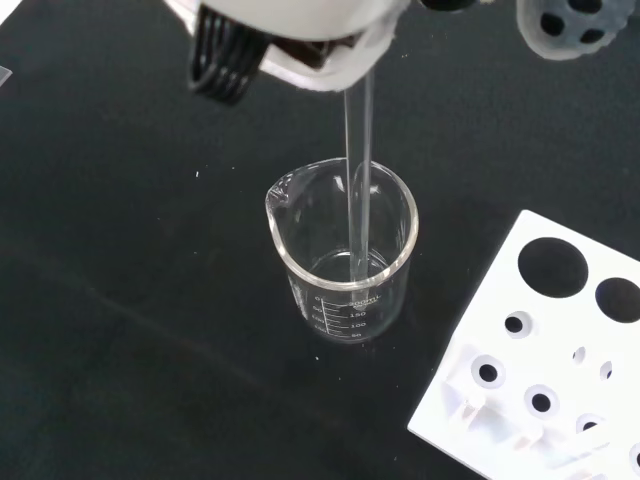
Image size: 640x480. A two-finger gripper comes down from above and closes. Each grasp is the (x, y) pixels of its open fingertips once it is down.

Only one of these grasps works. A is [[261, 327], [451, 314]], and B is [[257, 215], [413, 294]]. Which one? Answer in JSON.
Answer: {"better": "B", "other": "slips"}

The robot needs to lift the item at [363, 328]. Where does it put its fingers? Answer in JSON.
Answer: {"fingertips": [[253, 254], [433, 240]]}

